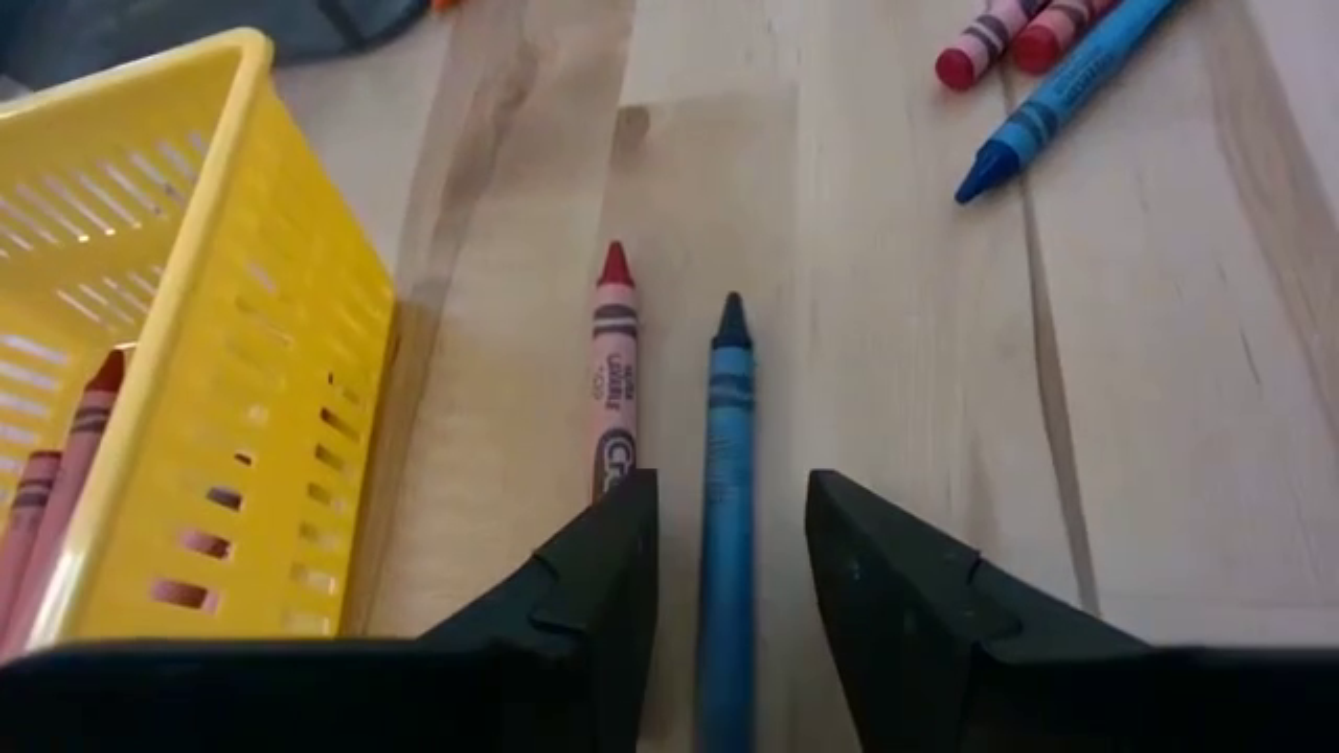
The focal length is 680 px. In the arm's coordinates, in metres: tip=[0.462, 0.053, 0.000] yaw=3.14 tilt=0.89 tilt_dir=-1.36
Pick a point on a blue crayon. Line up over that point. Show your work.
Blue crayon: at (729, 503)
Spot straight below the gripper: (738, 500)
Gap right in the image ≈ -0.002 m
Gap up in the image ≈ 0.000 m
Image right, in the arm's axes = (cos(yaw), sin(yaw)) = (cos(3.14), sin(3.14)) = (-1.000, 0.002)
Image up, in the arm's axes = (-sin(yaw), cos(yaw)) = (-0.002, -1.000)
Move = gap right * image right + gap up * image up = -0.002 * (-1.000, 0.002) + 0.000 * (-0.002, -1.000) = (0.002, 0.000) m
New position = tip + move = (0.462, 0.053) + (0.002, 0.000) = (0.464, 0.053) m
Distance to move = sqrt(0.002^2 + 0.000^2) = 0.002 m
Lined up before moving (within 0.02 m)? 0.002 < 0.02, so yes
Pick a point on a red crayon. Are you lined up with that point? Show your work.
Red crayon: at (609, 394)
Spot straight below the gripper: (738, 500)
Gap right in the image ≈ -0.023 m
Gap up in the image ≈ 0.022 m
Image right, in the arm's axes = (cos(yaw), sin(yaw)) = (cos(3.14), sin(3.14)) = (-1.000, 0.002)
Image up, in the arm's axes = (-sin(yaw), cos(yaw)) = (-0.002, -1.000)
Move = gap right * image right + gap up * image up = -0.023 * (-1.000, 0.002) + 0.022 * (-0.002, -1.000) = (0.023, -0.022) m
New position = tip + move = (0.462, 0.053) + (0.023, -0.022) = (0.485, 0.031) m
Distance to move = sqrt(0.023^2 + (-0.022)^2) = 0.032 m
Lined up (within 0.02 m)? 0.032 >= 0.02, so no
